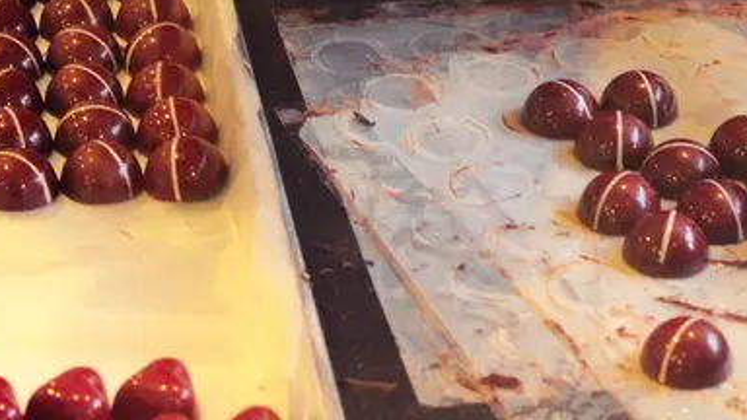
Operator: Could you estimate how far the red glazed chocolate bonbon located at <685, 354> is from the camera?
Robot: approx. 74.2 centimetres
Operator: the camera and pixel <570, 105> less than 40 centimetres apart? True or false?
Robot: false
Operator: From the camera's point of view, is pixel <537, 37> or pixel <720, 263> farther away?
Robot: pixel <537, 37>
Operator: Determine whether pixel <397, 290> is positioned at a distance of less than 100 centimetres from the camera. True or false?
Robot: true
